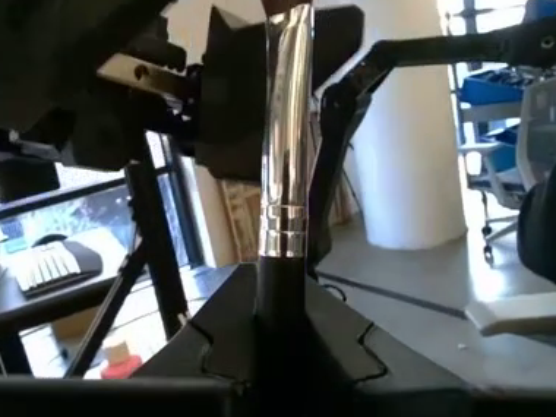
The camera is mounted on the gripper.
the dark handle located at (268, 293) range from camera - 7.8 cm
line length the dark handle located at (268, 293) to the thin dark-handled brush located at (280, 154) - 2.3 cm
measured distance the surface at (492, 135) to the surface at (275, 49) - 377.6 cm
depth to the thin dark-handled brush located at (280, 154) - 7.8 cm
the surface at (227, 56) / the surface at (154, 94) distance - 3.3 cm
